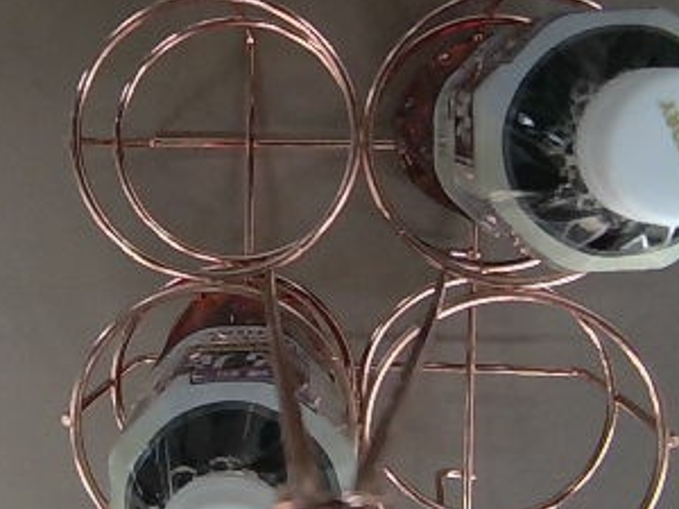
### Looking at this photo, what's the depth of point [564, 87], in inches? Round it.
9 inches

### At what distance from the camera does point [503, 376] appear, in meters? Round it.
0.44 meters

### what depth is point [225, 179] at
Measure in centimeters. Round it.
42 centimeters

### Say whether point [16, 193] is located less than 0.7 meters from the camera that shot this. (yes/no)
Yes

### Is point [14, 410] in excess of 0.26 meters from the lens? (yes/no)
Yes

